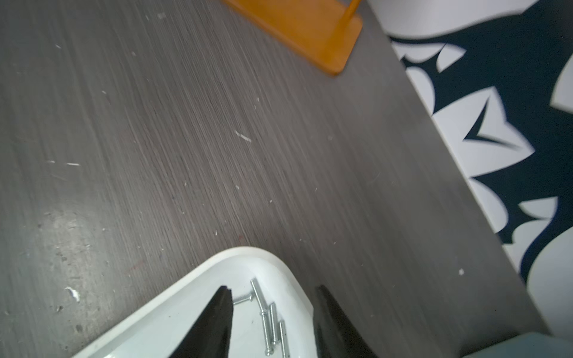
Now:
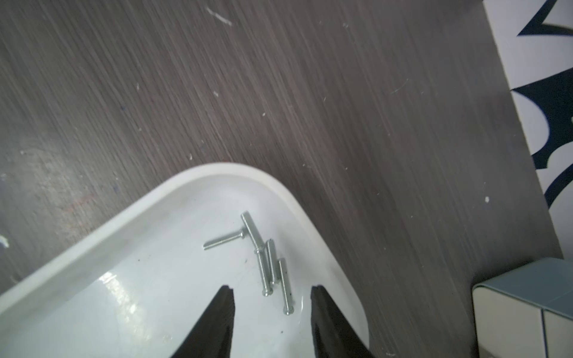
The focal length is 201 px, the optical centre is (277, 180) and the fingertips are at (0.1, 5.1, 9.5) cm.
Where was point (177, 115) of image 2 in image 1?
[209, 202]
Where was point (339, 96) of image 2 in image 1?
[327, 187]
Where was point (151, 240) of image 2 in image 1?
[181, 300]
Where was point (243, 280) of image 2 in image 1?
[249, 339]
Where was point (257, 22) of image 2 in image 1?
[268, 138]
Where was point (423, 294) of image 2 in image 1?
out of view
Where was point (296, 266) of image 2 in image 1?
[293, 328]
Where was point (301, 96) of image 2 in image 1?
[298, 187]
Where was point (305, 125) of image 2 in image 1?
[301, 208]
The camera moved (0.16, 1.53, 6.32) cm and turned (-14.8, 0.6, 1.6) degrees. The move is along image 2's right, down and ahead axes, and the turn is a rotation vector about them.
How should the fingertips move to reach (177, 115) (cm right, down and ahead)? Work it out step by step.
Match in image 1: (209, 202)
Lens distortion: small, but non-square pixels can throw off triangulation
Depth by eye ~ 15.8 cm
Right of the camera ~ -7.9 cm
Down from the camera ~ -4.8 cm
From the fingertips = (right, down, depth) - fingertips = (-7.9, -4.8, 15.8) - (0.1, 5.1, 9.5) = (-8.0, -9.9, 6.3) cm
Between the fingers? no
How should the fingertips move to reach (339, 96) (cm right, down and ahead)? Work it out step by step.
Match in image 1: (327, 187)
Lens distortion: small, but non-square pixels can throw off triangulation
Depth by eye ~ 20.1 cm
Right of the camera ~ 6.3 cm
Down from the camera ~ -7.9 cm
From the fingertips = (right, down, depth) - fingertips = (6.3, -7.9, 20.1) - (0.1, 5.1, 9.5) = (6.2, -13.0, 10.6) cm
Between the fingers? no
